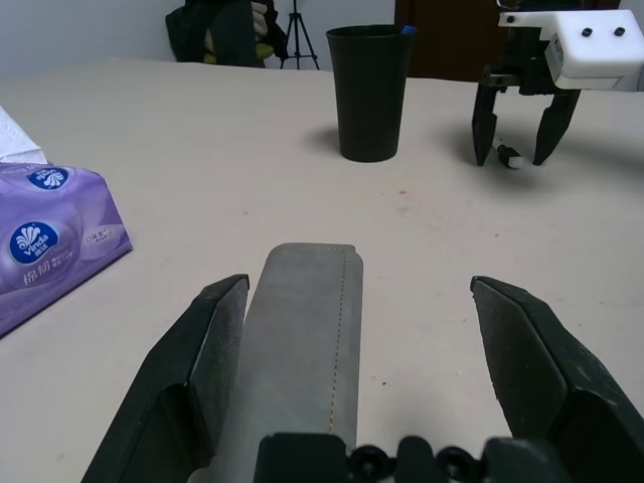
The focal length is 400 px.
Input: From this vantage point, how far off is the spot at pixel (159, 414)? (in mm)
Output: Somewhere near 70 mm.
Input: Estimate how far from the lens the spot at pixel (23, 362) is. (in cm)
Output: Somewhere near 20.3 cm.
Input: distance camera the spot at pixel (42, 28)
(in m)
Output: 1.224 m, roughly.
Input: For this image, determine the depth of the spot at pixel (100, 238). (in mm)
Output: Maybe 256 mm.
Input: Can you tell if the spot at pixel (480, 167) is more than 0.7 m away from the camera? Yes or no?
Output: no
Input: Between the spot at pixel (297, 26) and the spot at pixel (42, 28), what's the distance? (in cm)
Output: The distance is about 140.8 cm.
